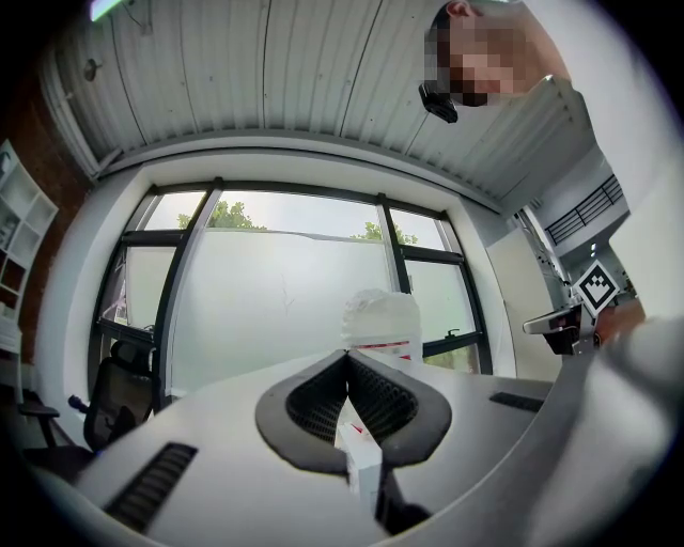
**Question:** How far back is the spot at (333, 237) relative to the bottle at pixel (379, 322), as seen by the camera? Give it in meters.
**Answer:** 0.86 metres

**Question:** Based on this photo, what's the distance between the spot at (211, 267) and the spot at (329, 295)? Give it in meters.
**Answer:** 0.88 metres

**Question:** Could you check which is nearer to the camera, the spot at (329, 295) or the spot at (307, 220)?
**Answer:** The spot at (329, 295)

